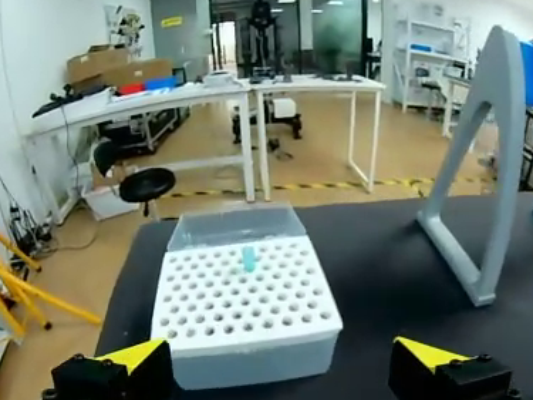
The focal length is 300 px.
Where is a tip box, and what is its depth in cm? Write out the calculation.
Pixel: (242, 303)
Opposite edges: (153, 306), (328, 284)
Apparent span = sqrt((328 - 153)^2 + (306 - 284)^2) = 176 px
Physical span ≈ 13.1 cm
Distance = focal length * physical span / apparent span = 300 * 13.1 / 176 = 22.3 cm
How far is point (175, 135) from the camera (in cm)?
328.6
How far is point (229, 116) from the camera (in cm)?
378.2
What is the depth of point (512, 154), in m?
0.205
